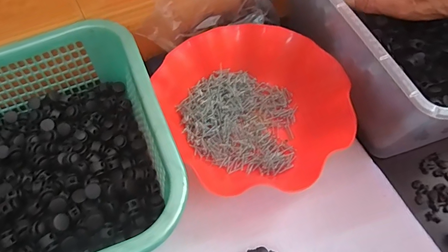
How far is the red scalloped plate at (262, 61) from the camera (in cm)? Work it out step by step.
Endpoints: (160, 109), (353, 109)
Real span ≈ 23.0 cm
Span in pixels = 353 − 160 = 193 px
Focal length ≈ 330 px
Distance = focal length × real span / span in pixels = 330 × 23.0 / 193 = 39.3 cm
